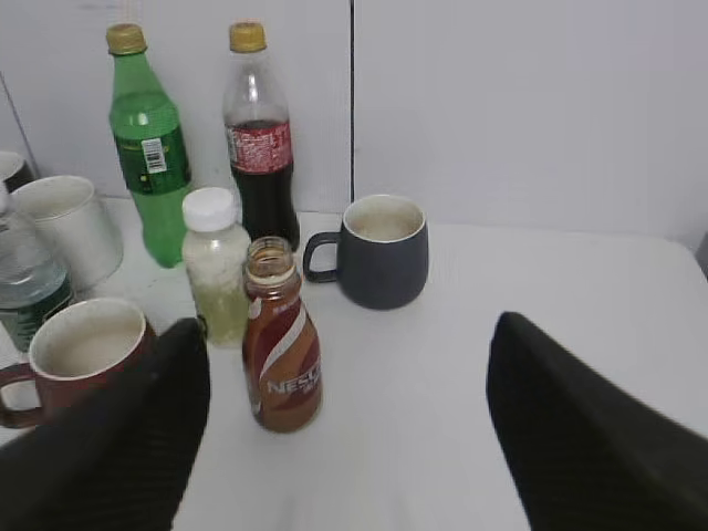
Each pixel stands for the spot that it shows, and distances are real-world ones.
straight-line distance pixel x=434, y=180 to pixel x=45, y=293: 0.386 metres
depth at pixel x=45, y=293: 0.426 metres
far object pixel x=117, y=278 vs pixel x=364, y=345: Pixel x=117, y=278
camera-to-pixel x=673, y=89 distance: 0.501 metres
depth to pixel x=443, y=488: 0.379 metres
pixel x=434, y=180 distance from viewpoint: 0.599 metres
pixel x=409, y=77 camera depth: 0.531 metres
